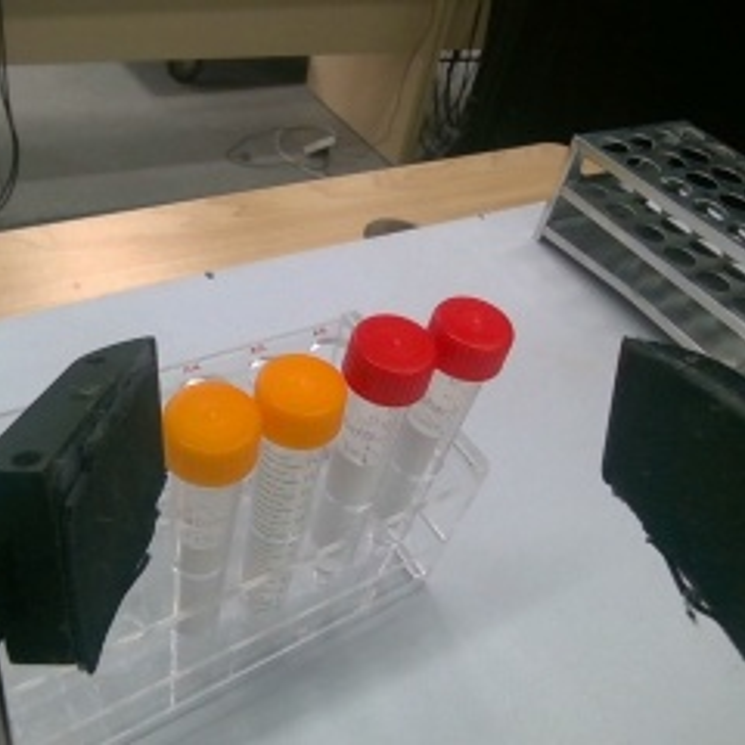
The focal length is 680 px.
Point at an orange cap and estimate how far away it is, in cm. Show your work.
Pixel: (209, 417)
Edge pixels: (212, 383), (212, 485)
Apparent span = 485 - 383 = 102 px
Physical span: about 2.2 cm
Distance from the camera = focal length * physical span / apparent span = 680 * 2.2 / 102 = 14.7 cm
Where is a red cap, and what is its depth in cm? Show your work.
Pixel: (392, 349)
Edge pixels: (348, 347), (431, 374)
Apparent span = sqrt((431 - 348)^2 + (374 - 347)^2) = 87 px
Physical span: about 2.0 cm
Distance from the camera = focal length * physical span / apparent span = 680 * 2.0 / 87 = 15.6 cm
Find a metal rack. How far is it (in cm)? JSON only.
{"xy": [662, 240], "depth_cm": 38.9}
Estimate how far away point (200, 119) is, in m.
2.011
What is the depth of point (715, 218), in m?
0.348
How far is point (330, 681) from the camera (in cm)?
22.6
